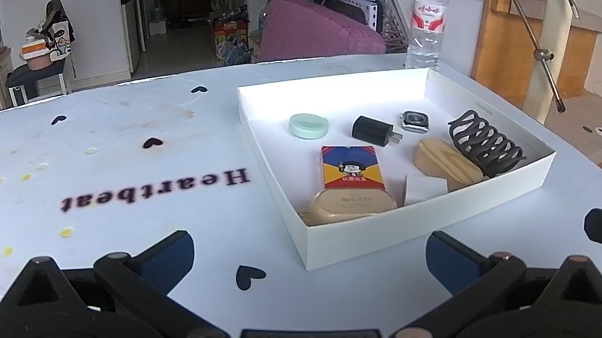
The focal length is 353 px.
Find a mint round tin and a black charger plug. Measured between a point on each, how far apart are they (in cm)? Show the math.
Mint round tin: at (309, 124), depth ~ 42.4 cm
Black charger plug: at (375, 130), depth ~ 40.7 cm
Gap in the image plane ~ 7.7 cm
Depth gap = 42.4 - 40.7 = 1.7 cm
Total distance = sqrt(gap in the image plane**2 + depth gap**2) = sqrt(7.7**2 + 1.7**2) = 7.9 cm
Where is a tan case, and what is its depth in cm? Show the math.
Location: (352, 206)
Edges: (310, 208), (392, 197)
Size in the image = sqrt((392 - 310)**2 + (208 - 197)**2) = 83 px
Actual size ~ 6.8 cm
Distance = focal length * actual size / size in the image = 353 * 6.8 / 83 = 28.9 cm
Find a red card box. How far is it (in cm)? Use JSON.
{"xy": [351, 172], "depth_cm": 33.5}
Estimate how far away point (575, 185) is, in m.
0.35
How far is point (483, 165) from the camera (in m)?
0.34
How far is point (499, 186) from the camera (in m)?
0.30
